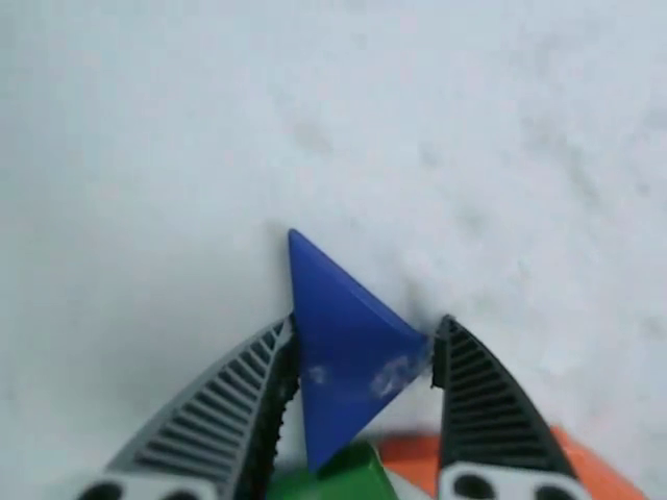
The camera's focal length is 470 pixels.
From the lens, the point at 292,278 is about 116 mm away.
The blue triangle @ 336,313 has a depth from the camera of 114 mm.
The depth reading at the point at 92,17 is 104 mm.
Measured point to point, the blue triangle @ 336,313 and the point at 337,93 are 51 mm apart.
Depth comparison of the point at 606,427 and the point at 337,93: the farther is the point at 606,427.
